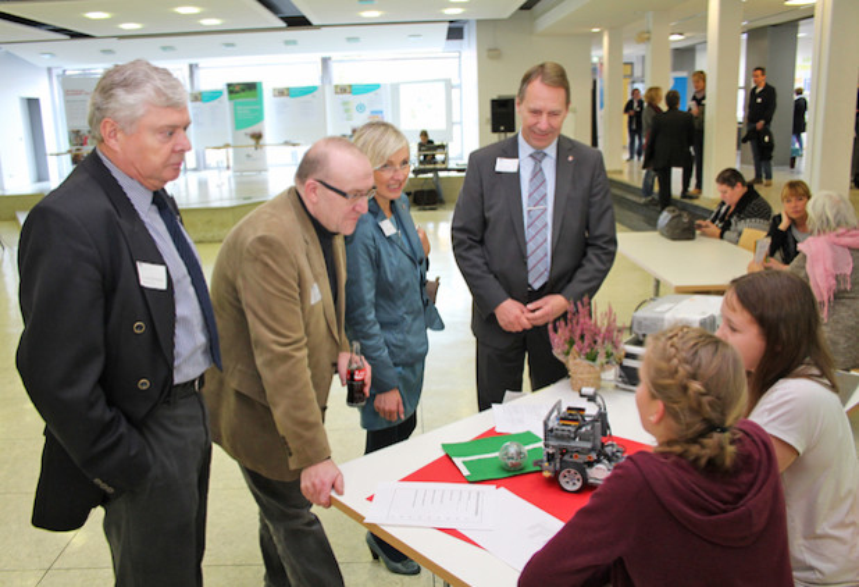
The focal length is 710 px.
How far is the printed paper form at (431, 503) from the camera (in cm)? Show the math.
Edge pixels: (369, 506), (496, 510)
True size ≈ 30.2 cm
Size in pixels = √((496 − 369)² + (510 − 506)²) = 127 px
Distance = focal length × true size ÷ size in pixels = 710 × 30.2 ÷ 127 = 168.8 cm
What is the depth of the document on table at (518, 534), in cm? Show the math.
Edge pixels: (496, 489), (557, 532)
True size ≈ 16.5 cm
Size in pixels = √((557 − 496)² + (532 − 489)²) = 75 px
Distance = focal length × true size ÷ size in pixels = 710 × 16.5 ÷ 75 = 156.2 cm
